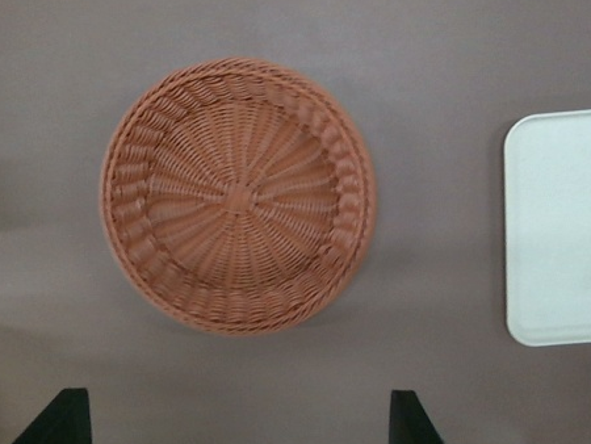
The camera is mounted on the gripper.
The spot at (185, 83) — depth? Its depth is about 524 millimeters.
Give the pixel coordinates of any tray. (573, 227)
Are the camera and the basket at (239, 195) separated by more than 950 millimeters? No.
